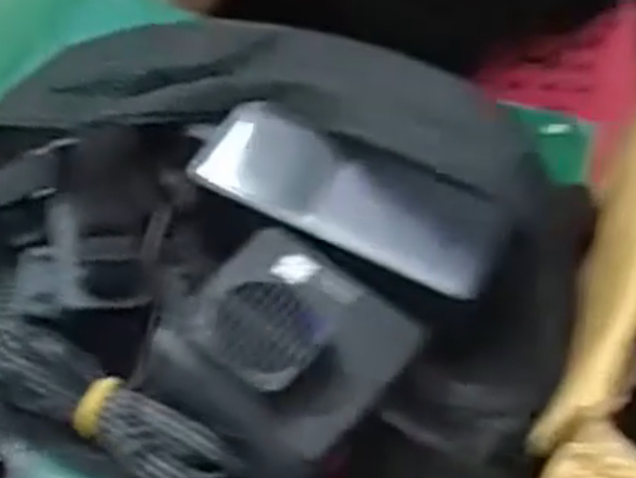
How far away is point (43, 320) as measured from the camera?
390mm

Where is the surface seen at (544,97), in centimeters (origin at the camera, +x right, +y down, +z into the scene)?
(20.8, -13.2, 95.8)

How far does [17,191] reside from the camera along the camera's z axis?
42.9cm

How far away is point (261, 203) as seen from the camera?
414mm

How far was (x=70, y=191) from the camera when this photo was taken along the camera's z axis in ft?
1.31

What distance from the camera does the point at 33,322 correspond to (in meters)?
0.39

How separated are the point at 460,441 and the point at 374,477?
0.119 feet

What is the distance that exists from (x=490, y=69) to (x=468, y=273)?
55.4 centimetres

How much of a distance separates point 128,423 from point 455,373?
0.430 ft

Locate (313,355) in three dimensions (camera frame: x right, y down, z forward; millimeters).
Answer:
(-2, 41, 350)

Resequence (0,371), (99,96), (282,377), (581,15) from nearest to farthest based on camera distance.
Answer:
(282,377) < (0,371) < (99,96) < (581,15)

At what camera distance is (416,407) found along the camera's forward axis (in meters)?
0.39

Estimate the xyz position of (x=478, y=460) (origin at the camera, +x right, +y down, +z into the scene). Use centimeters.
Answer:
(6.0, 8.4, 38.2)

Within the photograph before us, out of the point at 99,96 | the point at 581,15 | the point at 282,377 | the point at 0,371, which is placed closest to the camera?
the point at 282,377

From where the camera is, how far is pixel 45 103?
0.44m

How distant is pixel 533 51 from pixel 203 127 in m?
0.56

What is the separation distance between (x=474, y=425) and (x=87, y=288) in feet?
0.53

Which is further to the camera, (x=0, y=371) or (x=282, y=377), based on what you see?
(x=0, y=371)

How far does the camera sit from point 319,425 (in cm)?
35.3

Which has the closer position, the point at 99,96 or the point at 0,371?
the point at 0,371

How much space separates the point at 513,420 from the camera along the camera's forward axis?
0.39 metres

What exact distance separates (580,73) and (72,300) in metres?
0.70

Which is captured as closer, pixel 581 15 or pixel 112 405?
pixel 112 405
